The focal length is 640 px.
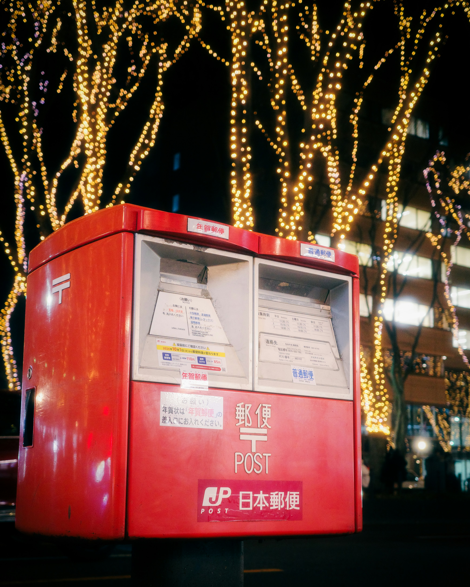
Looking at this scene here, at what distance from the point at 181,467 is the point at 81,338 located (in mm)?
630

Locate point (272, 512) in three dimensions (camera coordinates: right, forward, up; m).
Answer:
(0.15, 2.57, -0.88)

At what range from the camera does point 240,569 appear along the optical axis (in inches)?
103

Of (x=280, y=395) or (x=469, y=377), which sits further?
(x=469, y=377)

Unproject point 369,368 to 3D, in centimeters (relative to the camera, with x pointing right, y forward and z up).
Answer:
(499, 2380, -280)

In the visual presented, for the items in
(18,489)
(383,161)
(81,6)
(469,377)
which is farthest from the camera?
(469,377)

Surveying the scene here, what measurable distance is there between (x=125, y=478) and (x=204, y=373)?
19.4 inches

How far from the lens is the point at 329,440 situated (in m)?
2.79

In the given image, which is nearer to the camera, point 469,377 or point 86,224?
point 86,224

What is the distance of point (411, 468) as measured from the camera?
3311cm

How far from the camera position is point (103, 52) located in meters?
11.2

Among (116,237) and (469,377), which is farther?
(469,377)

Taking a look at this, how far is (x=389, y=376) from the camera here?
2454 centimetres

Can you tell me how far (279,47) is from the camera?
1132 centimetres

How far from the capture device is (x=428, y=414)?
35165mm

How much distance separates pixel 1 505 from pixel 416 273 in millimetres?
29566

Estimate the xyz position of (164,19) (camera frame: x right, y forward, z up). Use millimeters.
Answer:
(-1344, 12142, 5235)

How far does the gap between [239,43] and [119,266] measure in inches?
365

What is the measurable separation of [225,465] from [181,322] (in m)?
0.58

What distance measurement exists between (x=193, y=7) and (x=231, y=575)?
39.7 feet

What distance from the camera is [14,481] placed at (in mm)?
8248

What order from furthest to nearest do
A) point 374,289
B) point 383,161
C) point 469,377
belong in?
1. point 469,377
2. point 383,161
3. point 374,289

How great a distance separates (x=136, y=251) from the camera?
2.41 meters
